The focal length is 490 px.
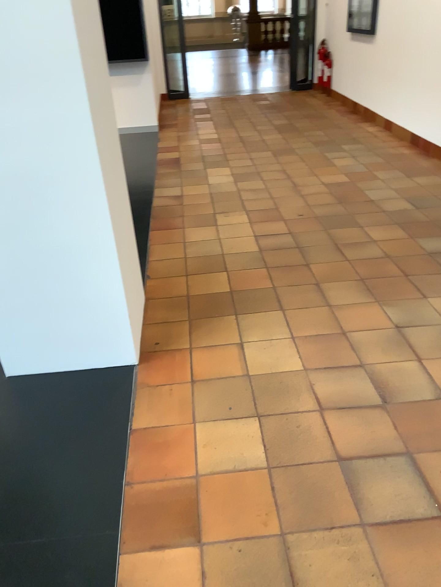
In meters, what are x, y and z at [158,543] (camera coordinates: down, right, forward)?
(0.79, -0.19, 1.49)

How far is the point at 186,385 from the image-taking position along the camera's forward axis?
2.12 metres

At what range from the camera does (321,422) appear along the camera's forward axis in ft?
6.19

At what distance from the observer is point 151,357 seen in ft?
7.57

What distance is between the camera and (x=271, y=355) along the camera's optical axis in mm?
2270

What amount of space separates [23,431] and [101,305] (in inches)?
22.9

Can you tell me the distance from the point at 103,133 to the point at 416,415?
1806 mm

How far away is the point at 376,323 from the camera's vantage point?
244 cm

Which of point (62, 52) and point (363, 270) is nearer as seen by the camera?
point (62, 52)

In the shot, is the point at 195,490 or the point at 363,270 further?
the point at 363,270

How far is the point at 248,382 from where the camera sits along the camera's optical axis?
6.93 feet

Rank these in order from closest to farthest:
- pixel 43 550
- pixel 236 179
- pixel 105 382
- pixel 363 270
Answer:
1. pixel 43 550
2. pixel 105 382
3. pixel 363 270
4. pixel 236 179

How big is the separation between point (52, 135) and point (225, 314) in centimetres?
128

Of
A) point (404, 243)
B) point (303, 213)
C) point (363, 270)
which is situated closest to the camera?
point (363, 270)

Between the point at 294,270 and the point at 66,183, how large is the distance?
5.24 ft

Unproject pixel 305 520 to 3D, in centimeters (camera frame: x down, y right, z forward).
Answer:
(73, 27, 152)

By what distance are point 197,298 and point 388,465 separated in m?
1.40

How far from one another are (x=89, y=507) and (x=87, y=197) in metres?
1.09

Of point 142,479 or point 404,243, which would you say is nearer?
point 142,479

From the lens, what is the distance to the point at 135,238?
347cm

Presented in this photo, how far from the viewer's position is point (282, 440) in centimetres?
182

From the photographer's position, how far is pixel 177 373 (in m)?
2.20

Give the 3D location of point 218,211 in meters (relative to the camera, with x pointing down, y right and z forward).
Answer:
(-0.61, -0.01, 3.92)
